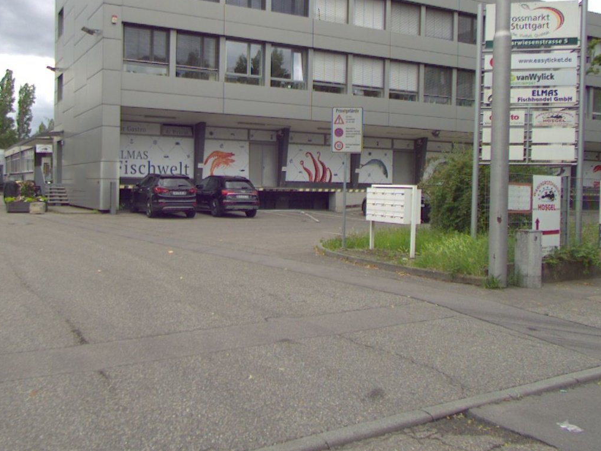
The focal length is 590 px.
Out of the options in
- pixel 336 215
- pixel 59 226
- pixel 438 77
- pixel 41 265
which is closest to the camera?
pixel 41 265

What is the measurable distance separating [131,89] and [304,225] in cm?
970

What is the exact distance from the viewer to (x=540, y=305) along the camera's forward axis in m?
8.86

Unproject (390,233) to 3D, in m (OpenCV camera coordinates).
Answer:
(2.18, 0.18, 15.28)

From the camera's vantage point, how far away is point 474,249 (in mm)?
10725

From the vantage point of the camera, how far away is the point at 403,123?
3264 centimetres

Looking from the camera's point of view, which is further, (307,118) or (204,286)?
(307,118)

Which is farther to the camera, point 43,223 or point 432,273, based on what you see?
point 43,223

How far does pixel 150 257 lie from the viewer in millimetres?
11509

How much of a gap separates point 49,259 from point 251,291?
4777 mm

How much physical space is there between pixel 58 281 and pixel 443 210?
10.1m

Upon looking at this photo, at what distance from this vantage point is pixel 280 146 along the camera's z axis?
105 ft

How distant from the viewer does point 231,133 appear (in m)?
30.3

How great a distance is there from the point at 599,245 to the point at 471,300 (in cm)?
499

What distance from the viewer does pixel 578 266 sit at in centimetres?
1151

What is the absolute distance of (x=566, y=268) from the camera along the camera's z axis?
11.3 meters

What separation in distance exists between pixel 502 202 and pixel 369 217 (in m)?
3.33

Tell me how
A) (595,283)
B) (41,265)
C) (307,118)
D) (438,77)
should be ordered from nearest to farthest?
(41,265)
(595,283)
(307,118)
(438,77)

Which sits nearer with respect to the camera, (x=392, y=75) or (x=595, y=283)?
(x=595, y=283)

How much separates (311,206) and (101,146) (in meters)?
13.1

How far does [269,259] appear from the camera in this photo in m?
11.8

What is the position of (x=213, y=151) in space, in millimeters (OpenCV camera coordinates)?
(-4456, -3642, 29779)

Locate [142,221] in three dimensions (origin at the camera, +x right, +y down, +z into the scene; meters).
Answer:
(-5.56, -0.11, 20.21)
